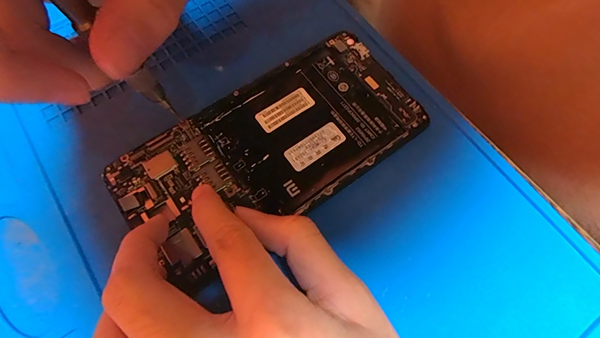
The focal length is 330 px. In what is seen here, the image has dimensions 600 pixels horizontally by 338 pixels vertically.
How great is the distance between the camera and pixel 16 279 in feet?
0.464

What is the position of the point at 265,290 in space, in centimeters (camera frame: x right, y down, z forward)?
(-1.0, 3.4, 9.2)

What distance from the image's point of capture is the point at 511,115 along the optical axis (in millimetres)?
218

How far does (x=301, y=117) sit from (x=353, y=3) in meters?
0.192

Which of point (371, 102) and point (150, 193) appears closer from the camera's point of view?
point (150, 193)

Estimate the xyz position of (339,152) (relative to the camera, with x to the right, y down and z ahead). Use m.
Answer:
(0.019, -0.008, 0.160)

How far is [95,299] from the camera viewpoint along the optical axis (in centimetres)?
13.6

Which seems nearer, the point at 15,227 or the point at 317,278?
the point at 317,278

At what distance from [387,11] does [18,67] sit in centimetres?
27.9

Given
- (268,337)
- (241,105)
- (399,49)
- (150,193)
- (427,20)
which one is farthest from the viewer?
(399,49)

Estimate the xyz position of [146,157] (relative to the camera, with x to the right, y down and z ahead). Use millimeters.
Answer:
(-72, -5, 153)

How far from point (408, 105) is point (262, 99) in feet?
0.246

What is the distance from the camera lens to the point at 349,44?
0.182 metres

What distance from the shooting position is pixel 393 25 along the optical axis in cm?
29.3

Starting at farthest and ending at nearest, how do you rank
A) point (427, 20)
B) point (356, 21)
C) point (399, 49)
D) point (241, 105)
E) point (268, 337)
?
1. point (399, 49)
2. point (427, 20)
3. point (356, 21)
4. point (241, 105)
5. point (268, 337)

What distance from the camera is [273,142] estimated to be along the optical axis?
162 millimetres

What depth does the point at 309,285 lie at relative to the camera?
4.58 inches

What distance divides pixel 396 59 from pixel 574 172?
12.3 cm

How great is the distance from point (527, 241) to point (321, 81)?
0.421ft

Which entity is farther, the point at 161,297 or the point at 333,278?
the point at 333,278

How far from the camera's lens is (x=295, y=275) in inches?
4.75

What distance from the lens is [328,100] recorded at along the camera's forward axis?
171 mm

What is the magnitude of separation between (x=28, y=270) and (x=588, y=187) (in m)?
0.285
